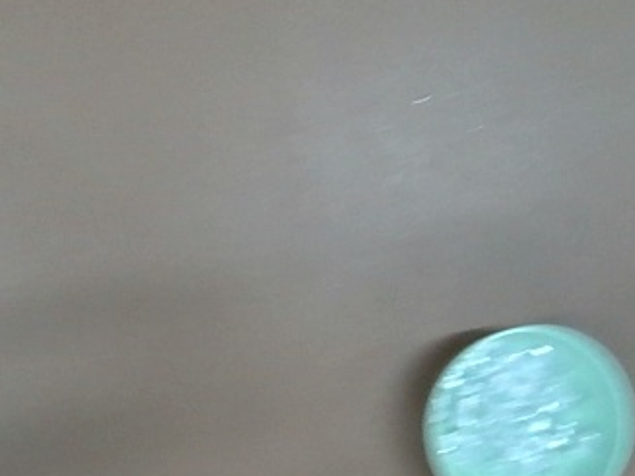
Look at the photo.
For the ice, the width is 9.5 centimeters.
